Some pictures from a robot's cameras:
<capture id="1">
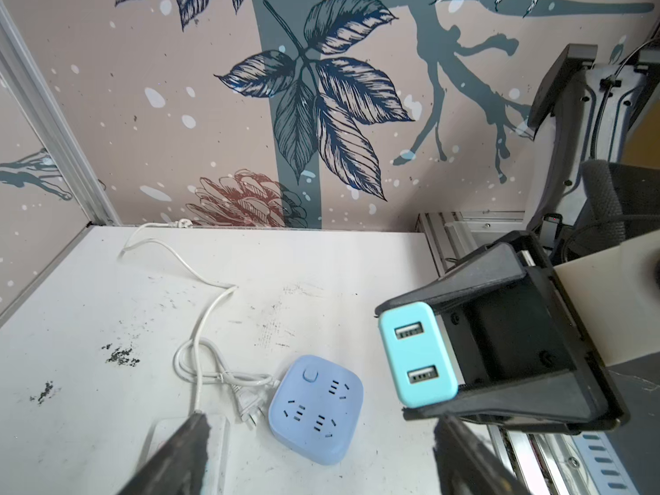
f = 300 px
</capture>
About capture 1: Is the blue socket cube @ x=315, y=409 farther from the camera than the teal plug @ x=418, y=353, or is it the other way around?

It's the blue socket cube.

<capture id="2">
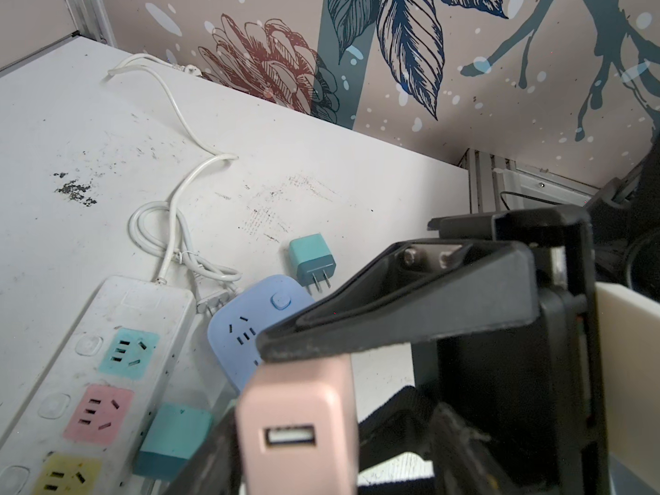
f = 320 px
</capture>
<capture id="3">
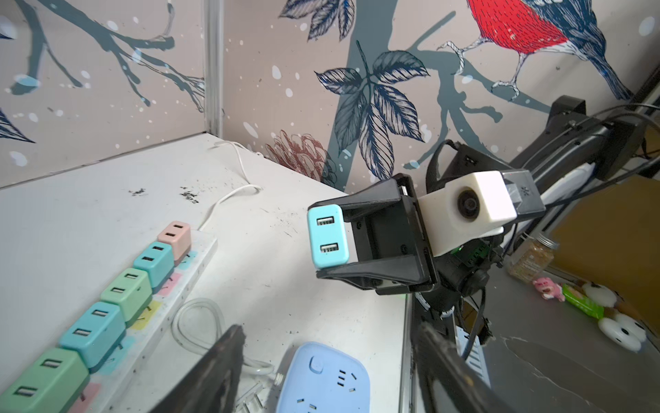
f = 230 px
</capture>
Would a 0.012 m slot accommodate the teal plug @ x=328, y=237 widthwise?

nope

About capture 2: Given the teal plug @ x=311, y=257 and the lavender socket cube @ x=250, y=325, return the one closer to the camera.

The lavender socket cube, it seems.

